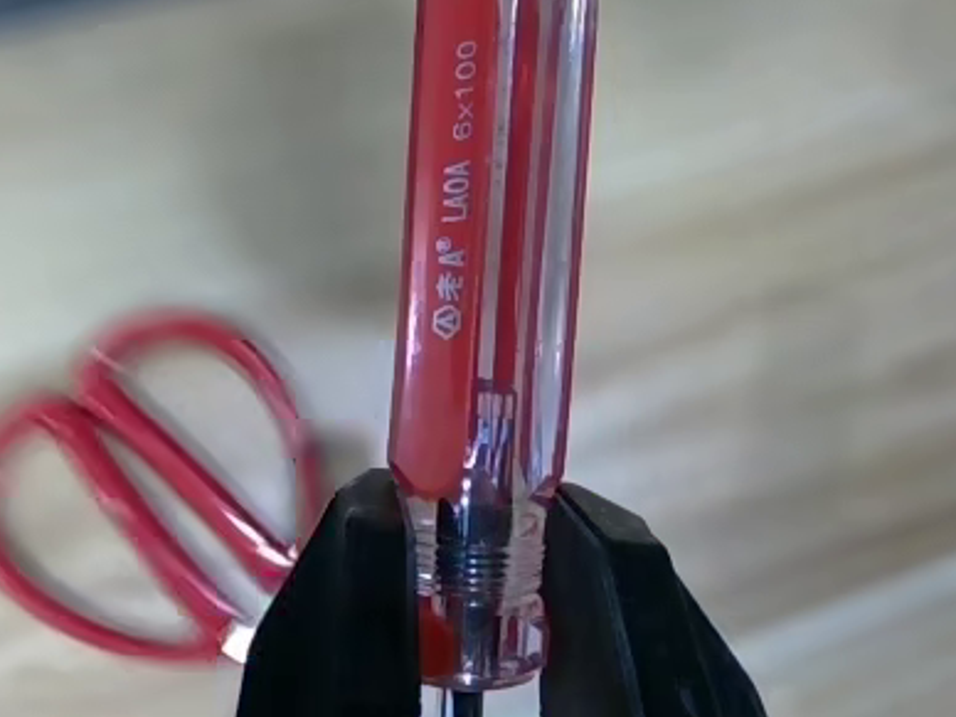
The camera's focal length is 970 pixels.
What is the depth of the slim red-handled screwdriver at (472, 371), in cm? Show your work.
Real span: about 2.2 cm
Edges: (397, 366), (569, 378)
Apparent span = sqrt((569 - 397)^2 + (378 - 366)^2) = 172 px
Distance = focal length * real span / apparent span = 970 * 2.2 / 172 = 12.4 cm
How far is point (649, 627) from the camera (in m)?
0.096
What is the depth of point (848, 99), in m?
0.289
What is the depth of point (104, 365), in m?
0.267
